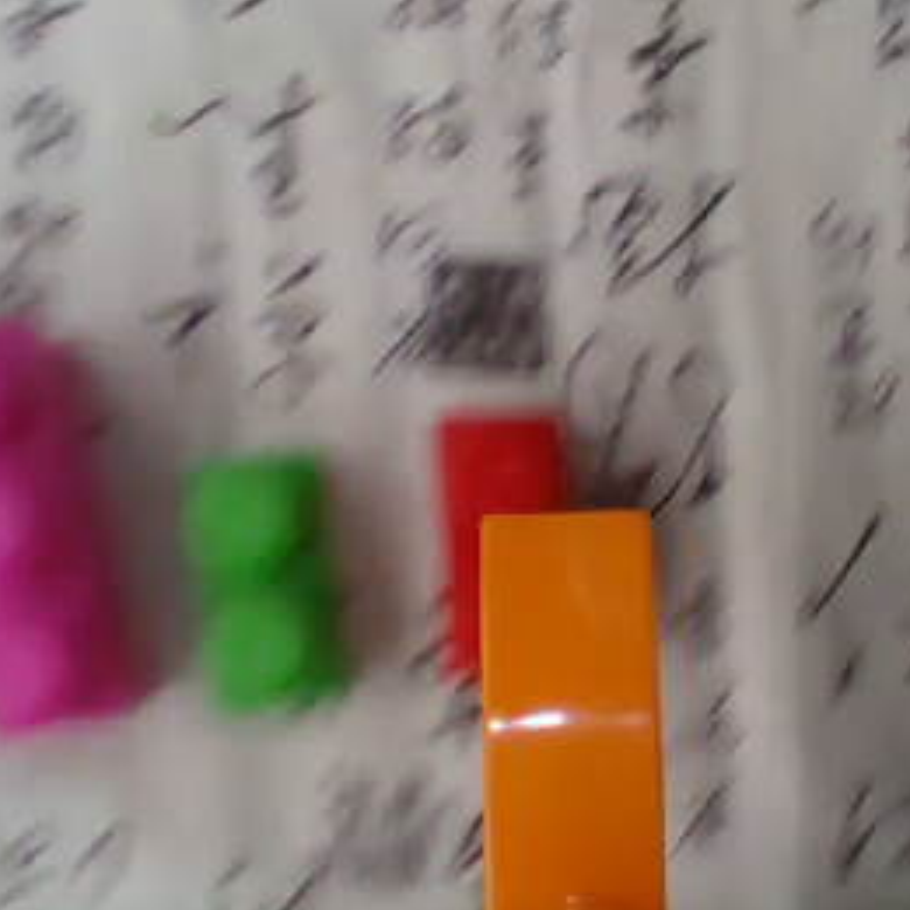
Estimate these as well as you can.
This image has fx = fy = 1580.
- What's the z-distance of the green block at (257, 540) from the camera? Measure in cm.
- ~36.5 centimetres
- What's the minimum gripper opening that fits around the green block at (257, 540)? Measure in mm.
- ~31 millimetres
